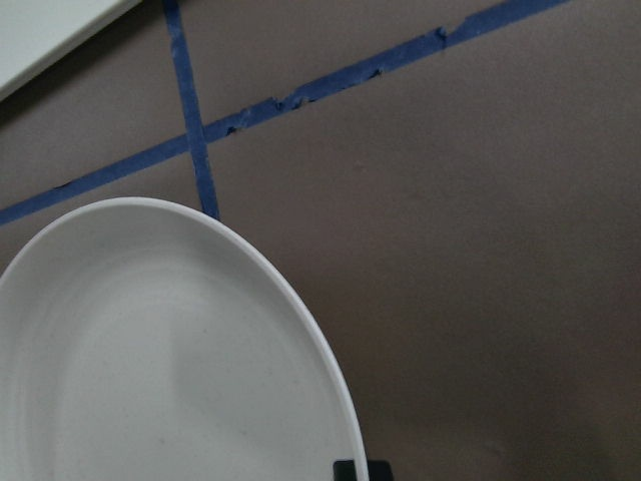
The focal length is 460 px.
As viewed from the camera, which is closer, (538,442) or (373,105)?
(538,442)

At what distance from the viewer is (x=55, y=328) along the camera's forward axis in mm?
226

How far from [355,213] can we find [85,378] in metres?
0.154

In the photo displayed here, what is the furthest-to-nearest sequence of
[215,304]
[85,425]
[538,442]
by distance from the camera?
[85,425], [215,304], [538,442]

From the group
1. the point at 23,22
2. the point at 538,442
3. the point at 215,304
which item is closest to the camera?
the point at 538,442

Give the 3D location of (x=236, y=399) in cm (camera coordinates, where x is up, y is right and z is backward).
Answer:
(-6.8, -3.6, -19.6)

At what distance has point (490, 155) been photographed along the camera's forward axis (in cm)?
18.2

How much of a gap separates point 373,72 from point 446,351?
0.122m

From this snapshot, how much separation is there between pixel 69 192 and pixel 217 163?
0.339 ft

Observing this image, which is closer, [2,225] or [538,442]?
[538,442]

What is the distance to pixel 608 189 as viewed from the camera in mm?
166

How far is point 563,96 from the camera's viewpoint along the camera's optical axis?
17.3 cm

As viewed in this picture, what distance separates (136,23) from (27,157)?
0.357 feet

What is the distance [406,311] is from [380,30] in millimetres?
121

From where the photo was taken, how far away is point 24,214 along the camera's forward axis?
0.283 meters

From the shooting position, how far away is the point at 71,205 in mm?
268

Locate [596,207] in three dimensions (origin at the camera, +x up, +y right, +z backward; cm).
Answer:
(1.1, 9.9, -16.7)

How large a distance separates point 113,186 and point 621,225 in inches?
9.49

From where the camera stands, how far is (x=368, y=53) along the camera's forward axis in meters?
0.203

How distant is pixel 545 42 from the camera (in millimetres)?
176

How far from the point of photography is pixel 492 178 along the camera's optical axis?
18.1 cm

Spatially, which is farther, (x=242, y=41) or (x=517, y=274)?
(x=242, y=41)

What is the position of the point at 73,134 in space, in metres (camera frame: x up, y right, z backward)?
(0.061, -0.145, -0.270)
